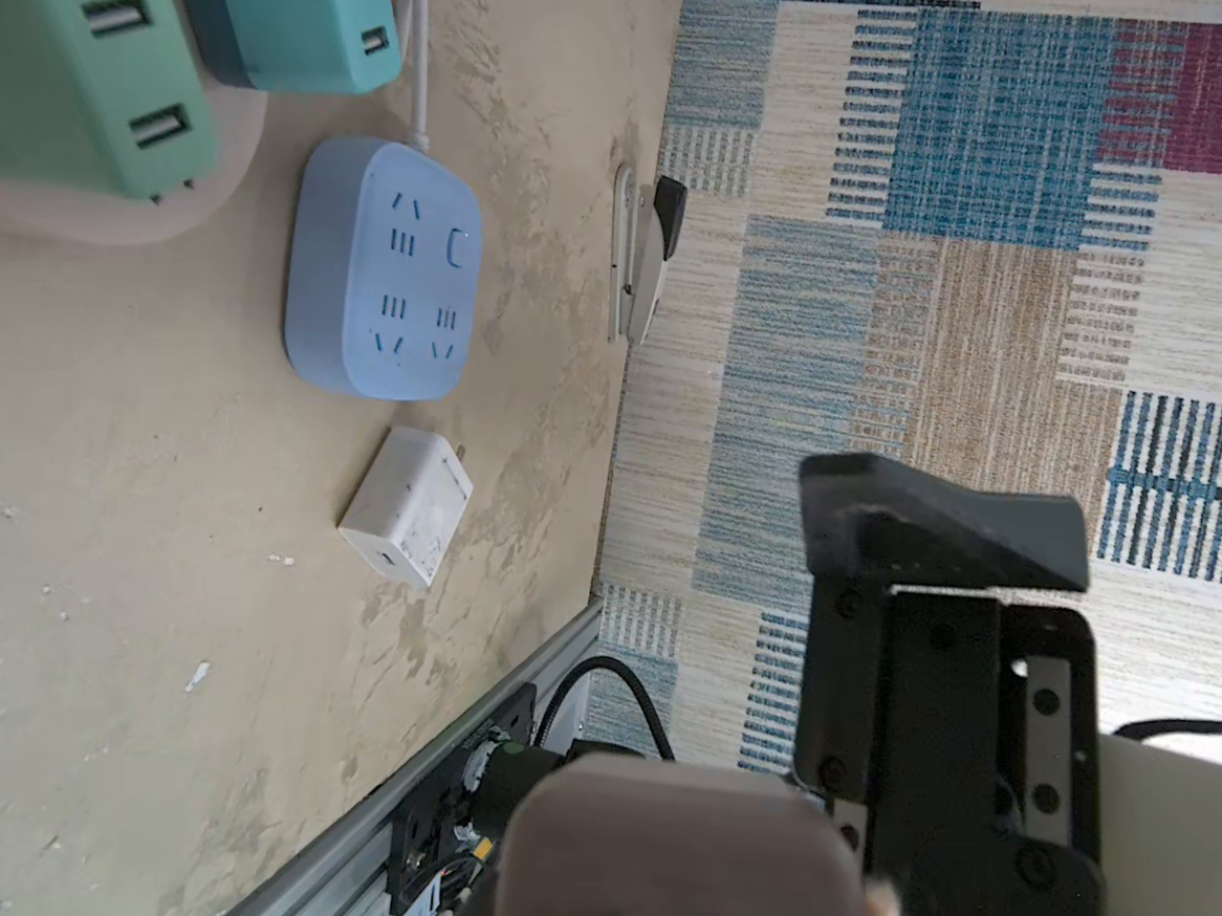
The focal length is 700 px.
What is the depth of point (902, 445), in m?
0.748
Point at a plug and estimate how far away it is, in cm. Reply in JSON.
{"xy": [22, 15], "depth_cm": 11.6}
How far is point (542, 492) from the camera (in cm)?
57.2
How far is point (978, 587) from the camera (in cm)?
16.6
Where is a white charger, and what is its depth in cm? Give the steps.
Pixel: (407, 508)
Edges: (364, 480), (455, 529)
Span in the image = √((455 - 364)² + (529 - 480)²) = 103 px
Actual span ≈ 5.1 cm
Depth = focal length × actual span / span in the image = 700 × 5.1 / 103 = 34.7 cm
